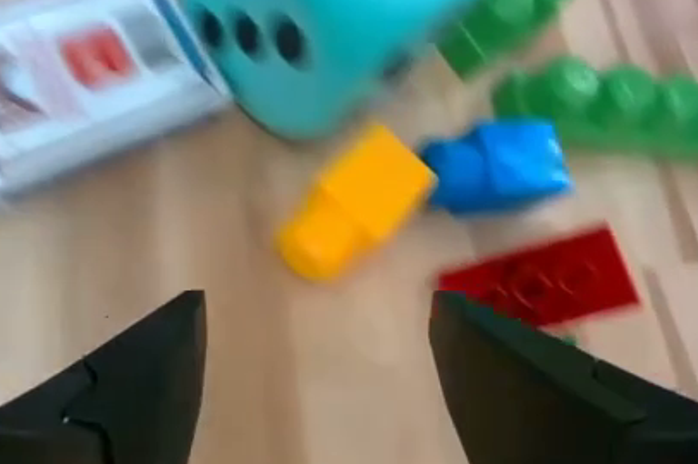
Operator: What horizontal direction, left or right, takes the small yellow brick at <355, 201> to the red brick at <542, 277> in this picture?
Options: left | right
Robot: right
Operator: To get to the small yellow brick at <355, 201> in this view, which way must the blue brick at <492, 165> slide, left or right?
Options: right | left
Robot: left
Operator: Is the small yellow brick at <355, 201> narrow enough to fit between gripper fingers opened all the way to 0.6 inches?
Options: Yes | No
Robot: No
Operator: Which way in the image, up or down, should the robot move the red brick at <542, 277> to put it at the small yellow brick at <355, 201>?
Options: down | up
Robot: up
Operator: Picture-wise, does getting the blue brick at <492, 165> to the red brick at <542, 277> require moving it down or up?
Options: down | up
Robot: down
